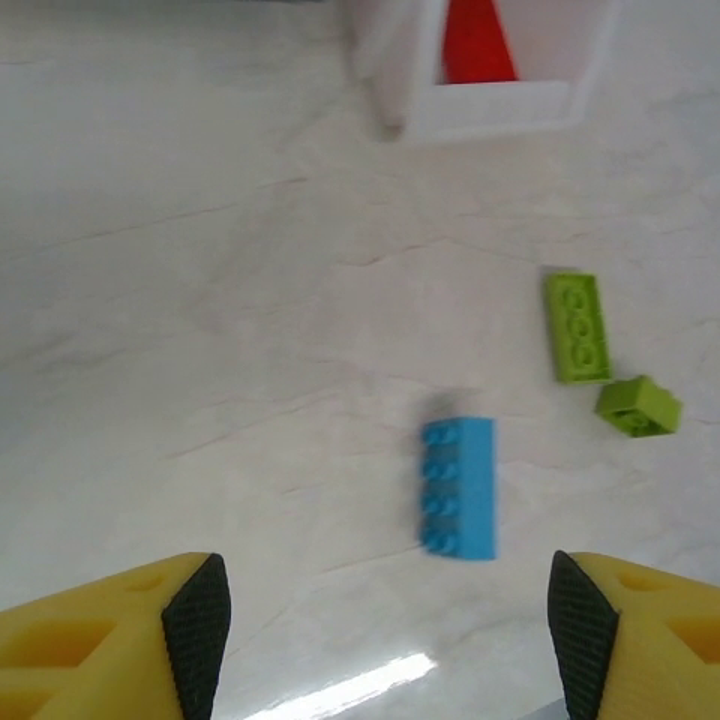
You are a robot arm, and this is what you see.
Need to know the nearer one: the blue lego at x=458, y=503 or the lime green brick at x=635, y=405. the blue lego
